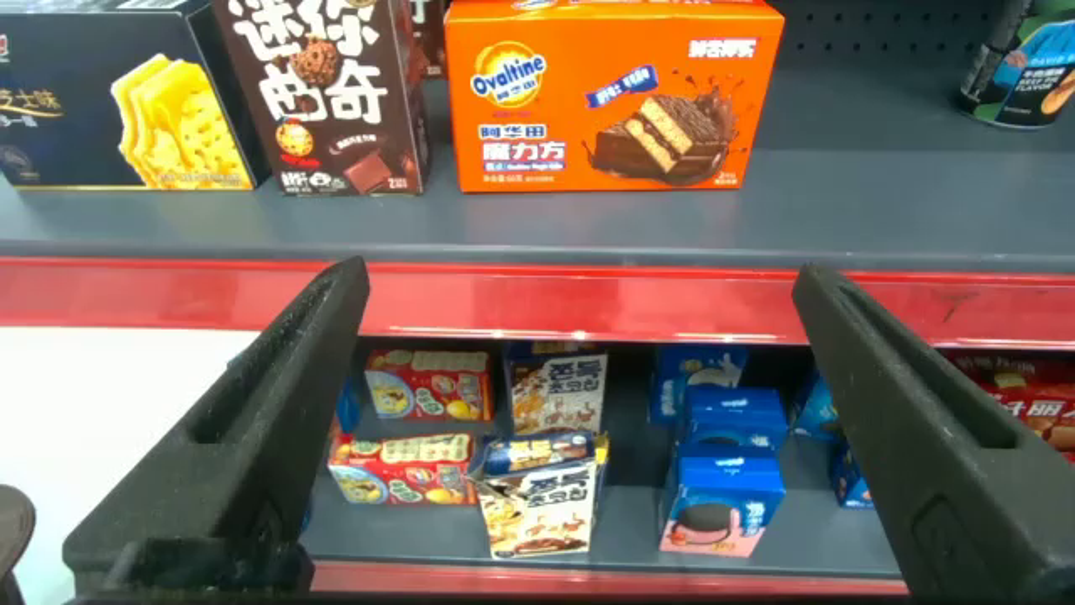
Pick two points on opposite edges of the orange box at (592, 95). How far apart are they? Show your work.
Real size ≈ 17.1 cm
Edges: (450, 95), (765, 95)
Apparent size = 765 - 450 = 315 px
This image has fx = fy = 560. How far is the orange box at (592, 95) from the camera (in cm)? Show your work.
Depth = focal length · real size / apparent size = 560 · 17.1 / 315 = 30.4 cm
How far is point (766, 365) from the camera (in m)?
0.681
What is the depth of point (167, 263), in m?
0.299
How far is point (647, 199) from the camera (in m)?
0.335
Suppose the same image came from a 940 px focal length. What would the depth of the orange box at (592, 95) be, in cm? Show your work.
Depth = focal length · real size / apparent size = 940 · 17.1 / 315 = 51.0 cm
